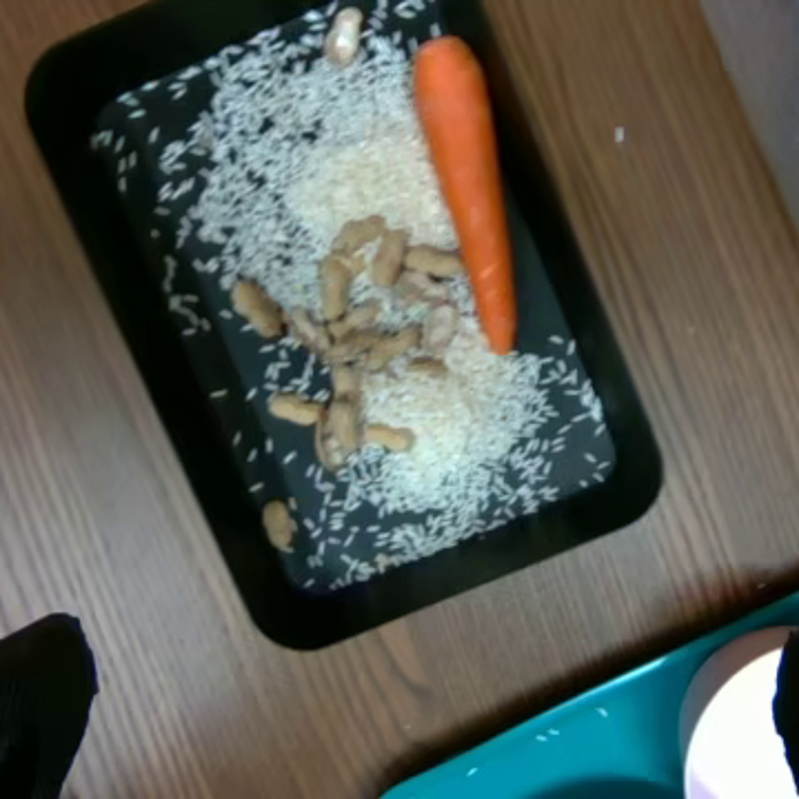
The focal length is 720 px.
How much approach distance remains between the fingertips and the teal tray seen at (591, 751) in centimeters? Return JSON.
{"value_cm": 16.8}
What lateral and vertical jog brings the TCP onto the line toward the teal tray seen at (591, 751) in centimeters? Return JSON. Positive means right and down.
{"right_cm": 7.5, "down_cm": 23.4}
